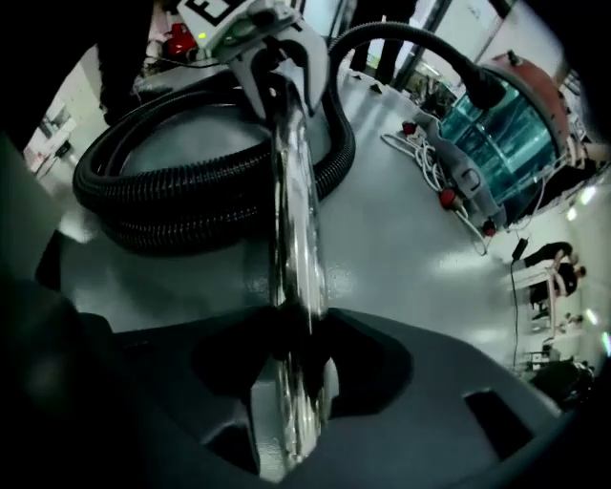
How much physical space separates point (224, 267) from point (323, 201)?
16.9 cm

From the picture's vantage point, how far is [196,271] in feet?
0.490

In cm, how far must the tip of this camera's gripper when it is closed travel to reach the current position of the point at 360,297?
10.9

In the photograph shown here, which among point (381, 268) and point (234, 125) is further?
point (234, 125)

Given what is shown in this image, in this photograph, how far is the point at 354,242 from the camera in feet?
0.663

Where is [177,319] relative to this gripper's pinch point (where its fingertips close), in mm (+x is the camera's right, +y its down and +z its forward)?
(-137, 41, 17)

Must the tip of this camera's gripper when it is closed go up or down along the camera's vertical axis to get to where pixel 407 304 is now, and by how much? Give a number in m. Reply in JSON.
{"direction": "down", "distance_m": 0.046}

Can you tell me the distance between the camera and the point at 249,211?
0.166 metres

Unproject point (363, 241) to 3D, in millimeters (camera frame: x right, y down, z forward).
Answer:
(92, 4, 205)

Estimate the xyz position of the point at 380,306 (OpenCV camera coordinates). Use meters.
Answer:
(0.107, 0.092, 0.172)

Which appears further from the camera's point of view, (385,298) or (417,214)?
(417,214)

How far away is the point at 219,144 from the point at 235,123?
9.1 centimetres

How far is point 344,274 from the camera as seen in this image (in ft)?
0.593

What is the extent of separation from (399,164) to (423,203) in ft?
0.410

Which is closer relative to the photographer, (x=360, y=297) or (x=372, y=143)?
(x=360, y=297)

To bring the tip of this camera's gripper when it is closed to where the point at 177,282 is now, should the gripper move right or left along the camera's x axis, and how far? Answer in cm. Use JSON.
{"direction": "left", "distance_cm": 14.4}

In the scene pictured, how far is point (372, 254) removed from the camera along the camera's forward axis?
19.9cm

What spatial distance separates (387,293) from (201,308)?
23.7 centimetres

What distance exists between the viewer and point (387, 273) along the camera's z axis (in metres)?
0.191

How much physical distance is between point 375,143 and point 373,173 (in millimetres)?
147

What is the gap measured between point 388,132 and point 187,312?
0.689m

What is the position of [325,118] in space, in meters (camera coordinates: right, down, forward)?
(0.067, -0.337, 0.337)

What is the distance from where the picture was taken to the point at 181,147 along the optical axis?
0.224 meters

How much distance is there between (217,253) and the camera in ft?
0.532

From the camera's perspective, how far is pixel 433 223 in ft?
0.839

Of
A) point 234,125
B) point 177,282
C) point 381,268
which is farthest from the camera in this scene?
point 234,125

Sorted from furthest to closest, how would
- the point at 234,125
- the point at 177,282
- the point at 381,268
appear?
the point at 234,125 → the point at 381,268 → the point at 177,282
